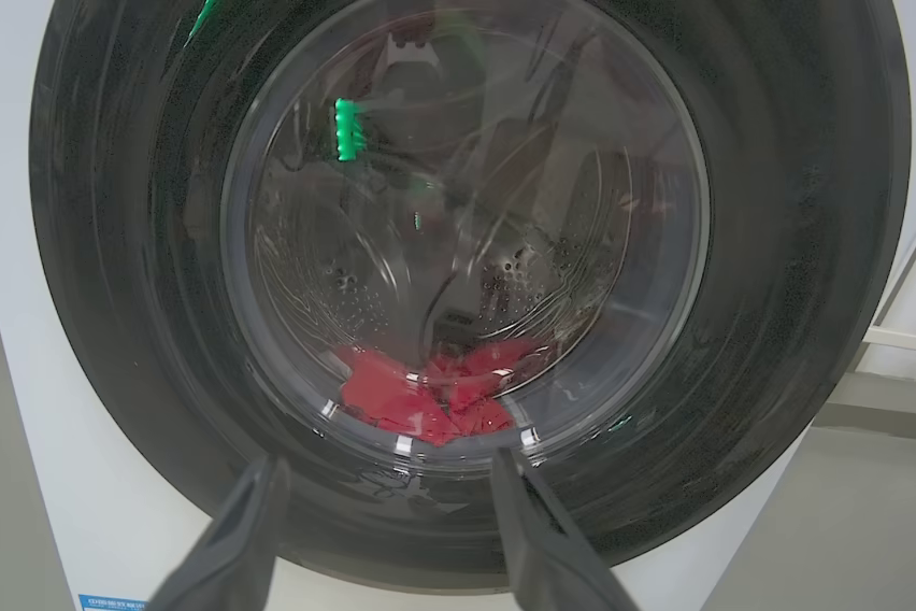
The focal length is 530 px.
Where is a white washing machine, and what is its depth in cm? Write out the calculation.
Position in the image: (647, 159)
Opposite edges: (2, 336), (860, 336)
Size in the image = 860 - 2 = 858 px
Physical size ~ 50.2 cm
Distance = focal length * physical size / size in the image = 530 * 50.2 / 858 = 31.0 cm
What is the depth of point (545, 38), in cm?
27.0
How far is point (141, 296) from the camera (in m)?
0.292
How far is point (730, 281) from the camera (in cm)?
30.4
